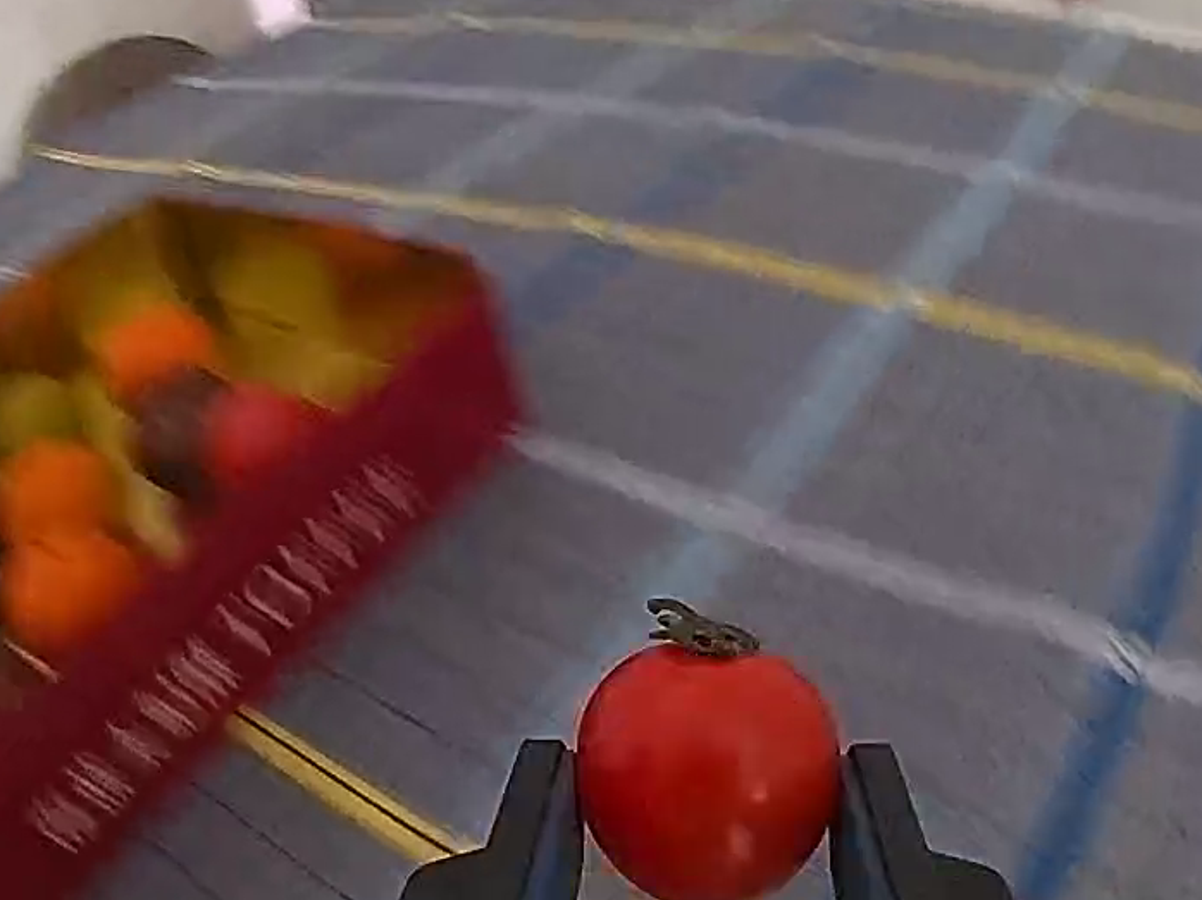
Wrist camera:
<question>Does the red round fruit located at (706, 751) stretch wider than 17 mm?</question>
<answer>yes</answer>
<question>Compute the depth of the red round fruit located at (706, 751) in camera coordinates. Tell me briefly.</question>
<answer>Measured from the camera, the red round fruit located at (706, 751) is 10.9 cm away.</answer>
